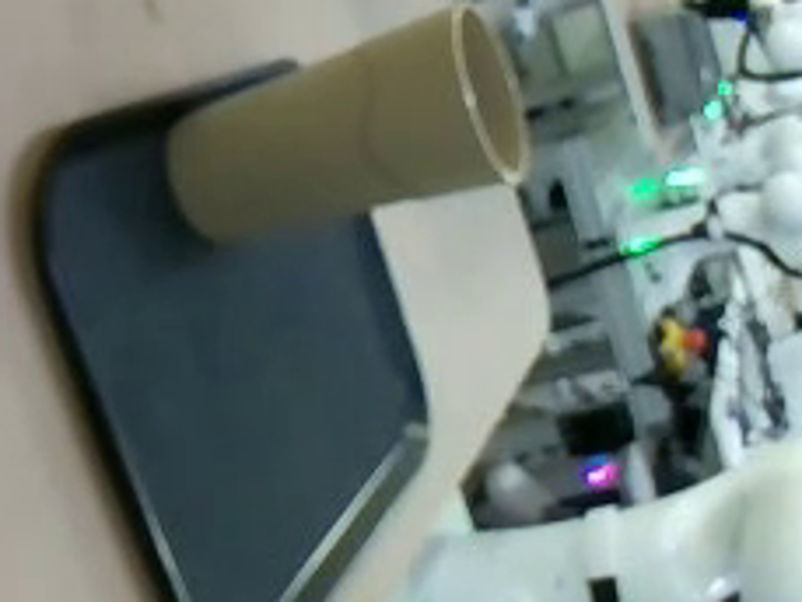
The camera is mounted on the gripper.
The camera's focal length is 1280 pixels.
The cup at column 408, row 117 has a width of 3 in.
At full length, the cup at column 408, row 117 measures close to 7 in.
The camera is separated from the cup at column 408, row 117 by 22 in.
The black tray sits 25 in from the camera.
